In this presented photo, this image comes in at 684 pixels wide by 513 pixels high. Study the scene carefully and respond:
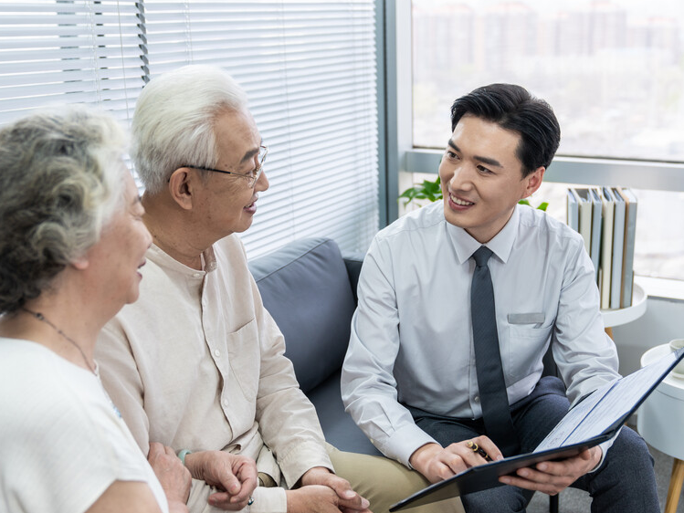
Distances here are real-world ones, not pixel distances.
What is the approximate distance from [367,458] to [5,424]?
979 mm

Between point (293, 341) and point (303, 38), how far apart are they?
1287 mm

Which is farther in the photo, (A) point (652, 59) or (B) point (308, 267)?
(A) point (652, 59)

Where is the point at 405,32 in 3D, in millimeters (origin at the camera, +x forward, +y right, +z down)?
(3468, 282, -1003)

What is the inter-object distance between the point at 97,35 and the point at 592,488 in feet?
5.58

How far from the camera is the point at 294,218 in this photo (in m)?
2.95

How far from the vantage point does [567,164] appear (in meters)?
3.13

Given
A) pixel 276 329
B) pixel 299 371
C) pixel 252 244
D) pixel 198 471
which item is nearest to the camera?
pixel 198 471

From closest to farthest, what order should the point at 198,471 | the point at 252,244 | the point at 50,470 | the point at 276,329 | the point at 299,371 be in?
the point at 50,470
the point at 198,471
the point at 276,329
the point at 299,371
the point at 252,244

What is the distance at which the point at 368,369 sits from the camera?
6.15 feet

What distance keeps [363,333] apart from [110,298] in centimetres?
94

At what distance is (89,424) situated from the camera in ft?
3.08

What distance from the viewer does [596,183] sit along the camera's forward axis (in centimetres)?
309

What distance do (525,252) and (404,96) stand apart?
173 centimetres

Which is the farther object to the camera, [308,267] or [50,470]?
[308,267]

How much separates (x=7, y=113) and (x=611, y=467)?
64.5 inches

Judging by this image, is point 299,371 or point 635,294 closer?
point 299,371

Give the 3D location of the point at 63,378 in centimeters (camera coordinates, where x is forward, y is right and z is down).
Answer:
(96, -34, 15)

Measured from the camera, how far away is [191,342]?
1.52 meters

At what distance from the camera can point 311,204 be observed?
10.00ft

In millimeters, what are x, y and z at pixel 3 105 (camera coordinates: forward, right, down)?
(1880, -808, -361)

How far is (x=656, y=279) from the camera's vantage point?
3.10 metres

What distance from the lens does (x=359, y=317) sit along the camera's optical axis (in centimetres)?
194
